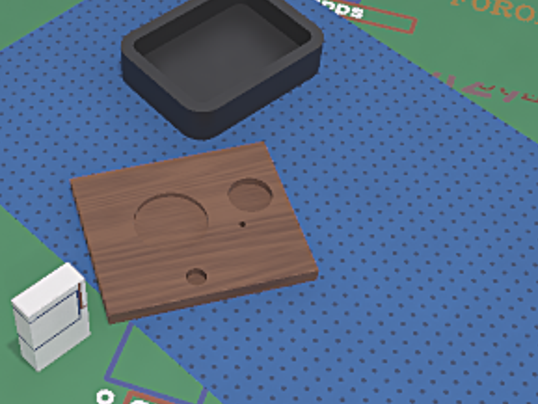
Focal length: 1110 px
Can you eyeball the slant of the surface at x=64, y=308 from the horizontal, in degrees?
90
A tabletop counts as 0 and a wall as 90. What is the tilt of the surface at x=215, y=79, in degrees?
0
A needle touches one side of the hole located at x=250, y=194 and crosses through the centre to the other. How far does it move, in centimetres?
3
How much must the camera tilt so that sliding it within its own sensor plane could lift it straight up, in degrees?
50
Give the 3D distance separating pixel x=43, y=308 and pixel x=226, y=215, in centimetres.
15
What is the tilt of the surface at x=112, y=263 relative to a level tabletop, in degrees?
0
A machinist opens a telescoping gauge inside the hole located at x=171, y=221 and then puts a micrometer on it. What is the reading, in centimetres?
5
